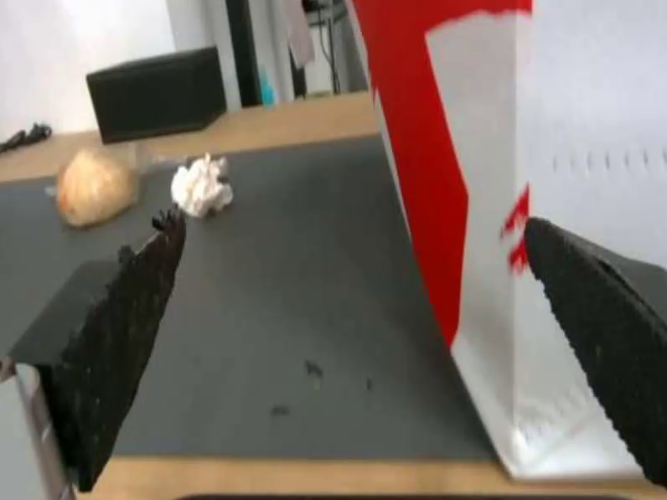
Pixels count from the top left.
By how much does the camera's distance to point [582, 290] exceed its distance to point [39, 431]?
1.3 inches
By how much does the camera's distance to point [500, 345] exceed its distance to point [32, 374]?
3.6 inches
By how much does the camera's distance to point [285, 274] exceed its distance to point [405, 9]?
6.2 inches
how far is point [39, 431] from point [561, 429] in real life
6.6 inches
